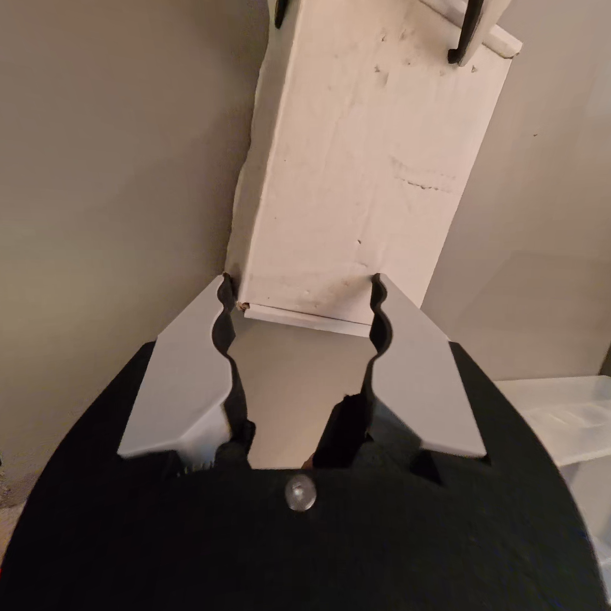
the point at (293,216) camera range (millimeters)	127
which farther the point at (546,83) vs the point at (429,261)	point at (546,83)
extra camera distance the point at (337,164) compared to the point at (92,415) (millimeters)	59
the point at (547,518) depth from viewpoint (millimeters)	51
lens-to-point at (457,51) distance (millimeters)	121
